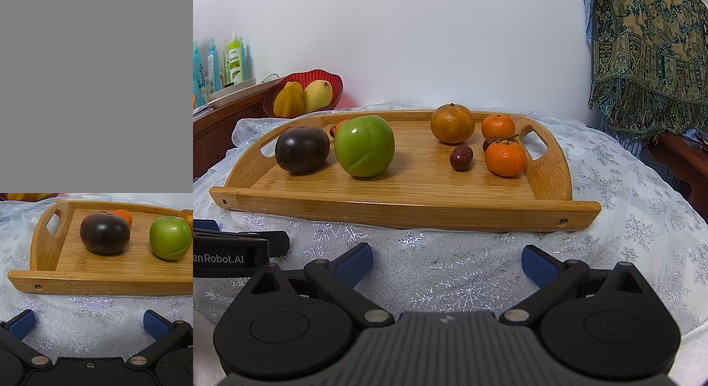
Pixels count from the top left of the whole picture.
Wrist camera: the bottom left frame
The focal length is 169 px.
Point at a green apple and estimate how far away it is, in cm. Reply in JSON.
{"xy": [170, 238], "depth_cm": 18.3}
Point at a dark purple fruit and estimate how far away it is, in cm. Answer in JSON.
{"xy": [105, 232], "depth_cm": 19.4}
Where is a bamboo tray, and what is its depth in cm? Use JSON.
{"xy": [136, 285], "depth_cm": 15.8}
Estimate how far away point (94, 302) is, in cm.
16.5
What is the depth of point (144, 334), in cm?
14.2
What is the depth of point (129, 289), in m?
0.162
